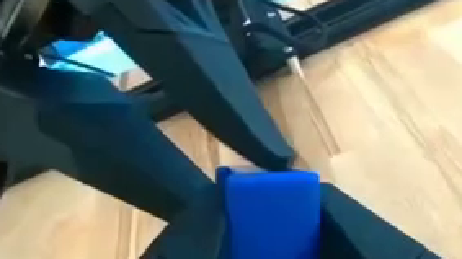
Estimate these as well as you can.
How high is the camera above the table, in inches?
10.4 in.
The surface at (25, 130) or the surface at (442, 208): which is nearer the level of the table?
The surface at (442, 208).
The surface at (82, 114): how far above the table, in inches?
8.5 in.
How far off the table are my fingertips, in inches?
7.5 in.
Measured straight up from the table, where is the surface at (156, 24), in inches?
9.1 in.
